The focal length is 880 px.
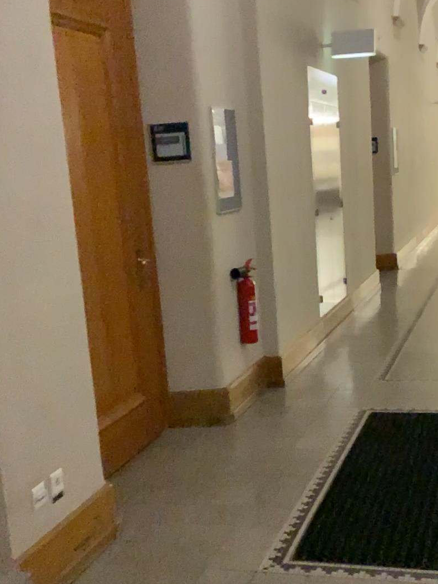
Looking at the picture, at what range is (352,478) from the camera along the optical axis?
4089 mm

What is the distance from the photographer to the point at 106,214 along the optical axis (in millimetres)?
4412

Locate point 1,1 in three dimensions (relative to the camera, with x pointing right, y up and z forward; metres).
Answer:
(-0.73, 0.97, 3.07)

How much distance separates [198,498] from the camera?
13.1 feet

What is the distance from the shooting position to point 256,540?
11.4 ft

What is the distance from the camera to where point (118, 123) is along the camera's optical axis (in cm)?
457

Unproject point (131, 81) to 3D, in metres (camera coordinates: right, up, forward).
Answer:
(-0.46, 1.12, 4.82)

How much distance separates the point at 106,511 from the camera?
3.67 metres

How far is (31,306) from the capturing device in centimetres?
315

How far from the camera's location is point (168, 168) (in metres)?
5.02

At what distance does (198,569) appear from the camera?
3.28 metres
